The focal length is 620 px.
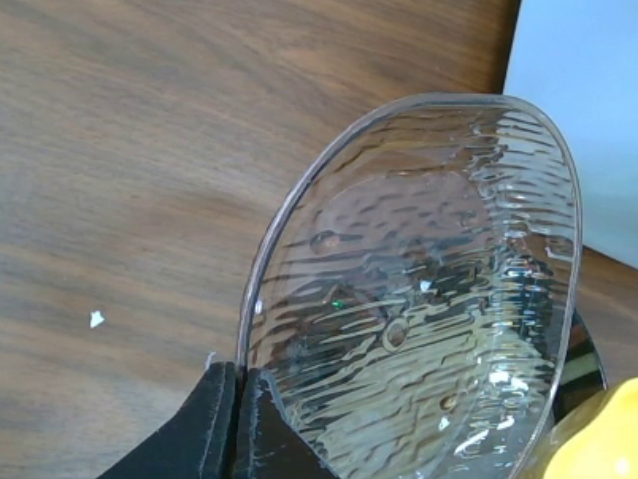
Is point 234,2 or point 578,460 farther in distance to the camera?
point 234,2

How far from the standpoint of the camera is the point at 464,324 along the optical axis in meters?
0.194

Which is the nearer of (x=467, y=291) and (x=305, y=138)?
(x=467, y=291)

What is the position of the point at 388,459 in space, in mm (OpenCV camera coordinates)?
(20, 64, 177)

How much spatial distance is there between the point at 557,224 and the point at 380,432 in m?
0.092

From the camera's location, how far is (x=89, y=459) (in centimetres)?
8.4

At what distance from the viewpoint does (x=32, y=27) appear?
0.260 metres

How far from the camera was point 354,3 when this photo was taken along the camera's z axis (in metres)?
0.336

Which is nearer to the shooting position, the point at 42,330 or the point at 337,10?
the point at 42,330

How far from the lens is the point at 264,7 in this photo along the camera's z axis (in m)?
0.311

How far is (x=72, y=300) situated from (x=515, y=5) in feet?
1.011

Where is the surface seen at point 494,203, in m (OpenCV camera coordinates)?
(0.053, -0.011, 0.194)

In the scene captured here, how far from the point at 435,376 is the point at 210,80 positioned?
18.2cm

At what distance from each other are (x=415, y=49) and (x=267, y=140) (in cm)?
10.6

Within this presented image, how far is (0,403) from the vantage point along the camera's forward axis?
0.243 m

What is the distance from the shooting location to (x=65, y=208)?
0.261 m

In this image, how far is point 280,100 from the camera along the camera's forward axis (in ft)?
1.024

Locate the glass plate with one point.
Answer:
(416,333)
